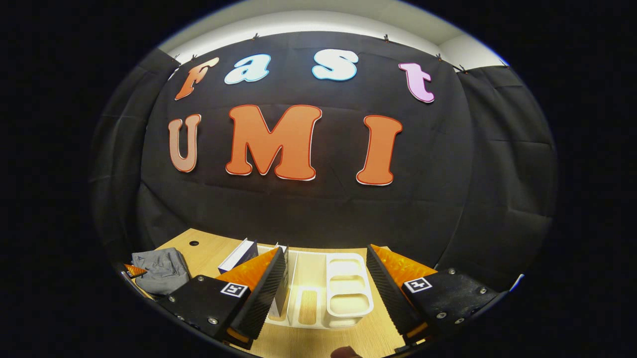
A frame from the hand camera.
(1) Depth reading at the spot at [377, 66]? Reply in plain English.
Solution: The camera is 44.3 centimeters from the spot at [377, 66].
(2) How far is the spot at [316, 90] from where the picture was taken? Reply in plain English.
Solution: 47.5 centimeters from the camera.
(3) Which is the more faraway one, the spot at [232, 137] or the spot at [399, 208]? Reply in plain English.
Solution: The spot at [399, 208] is the farther one.
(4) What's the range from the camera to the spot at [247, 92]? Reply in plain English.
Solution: 46.8 centimeters.
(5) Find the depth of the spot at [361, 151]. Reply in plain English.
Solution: The depth is 53.5 centimeters.
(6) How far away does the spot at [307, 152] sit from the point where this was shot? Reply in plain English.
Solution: Maybe 53.2 centimeters.
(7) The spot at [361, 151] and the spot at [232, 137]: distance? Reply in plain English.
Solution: Roughly 47.6 centimeters in a straight line.
